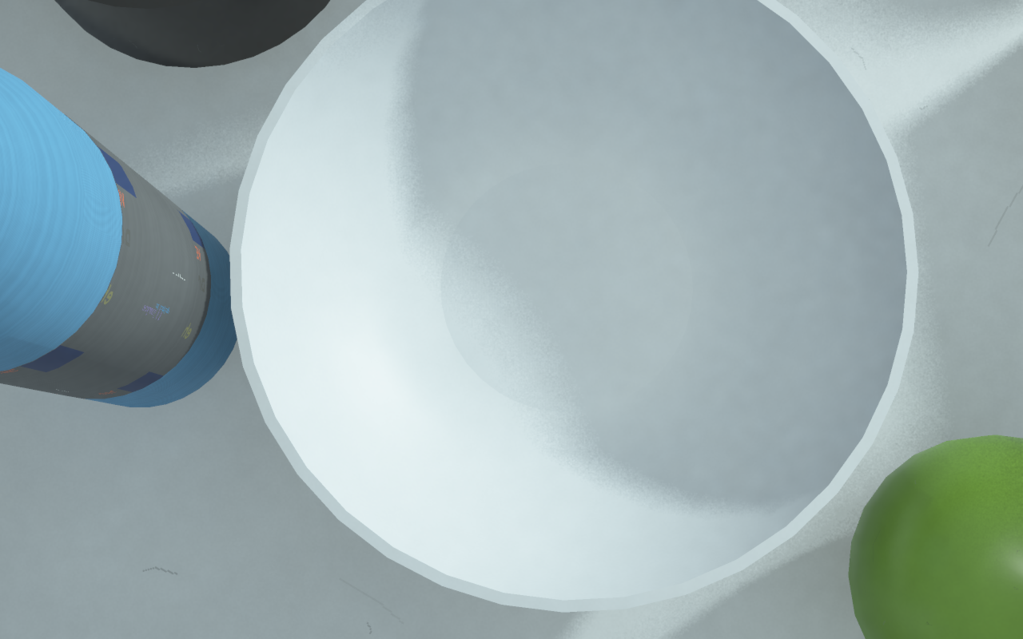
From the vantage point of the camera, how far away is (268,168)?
331 millimetres

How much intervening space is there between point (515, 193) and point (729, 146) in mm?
65

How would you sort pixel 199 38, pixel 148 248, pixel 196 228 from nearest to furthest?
1. pixel 148 248
2. pixel 196 228
3. pixel 199 38

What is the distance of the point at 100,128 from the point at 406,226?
10.0 cm

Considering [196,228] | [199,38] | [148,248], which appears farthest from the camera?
[199,38]

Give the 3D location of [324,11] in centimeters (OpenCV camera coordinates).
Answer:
(-5.8, -9.5, 38.2)

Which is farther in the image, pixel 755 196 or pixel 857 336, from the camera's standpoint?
pixel 755 196

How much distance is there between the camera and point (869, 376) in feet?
1.07

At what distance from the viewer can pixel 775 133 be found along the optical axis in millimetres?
353

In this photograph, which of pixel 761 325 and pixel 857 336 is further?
pixel 761 325

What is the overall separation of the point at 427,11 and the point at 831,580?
7.87 inches

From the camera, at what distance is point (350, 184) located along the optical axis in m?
0.36

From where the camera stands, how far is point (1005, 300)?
0.37m

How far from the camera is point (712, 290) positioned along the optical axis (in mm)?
366

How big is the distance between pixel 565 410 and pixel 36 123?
0.18 meters

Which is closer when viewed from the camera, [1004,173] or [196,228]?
[196,228]

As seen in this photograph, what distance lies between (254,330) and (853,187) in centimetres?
16.7

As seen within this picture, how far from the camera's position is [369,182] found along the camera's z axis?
359mm

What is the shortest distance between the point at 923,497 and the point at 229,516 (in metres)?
0.19

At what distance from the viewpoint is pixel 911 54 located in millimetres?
380

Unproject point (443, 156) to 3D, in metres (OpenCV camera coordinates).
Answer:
(-0.020, -0.049, 0.368)

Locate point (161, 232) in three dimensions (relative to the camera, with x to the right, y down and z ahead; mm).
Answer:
(-81, -20, 287)

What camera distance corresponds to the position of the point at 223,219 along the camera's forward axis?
374 mm
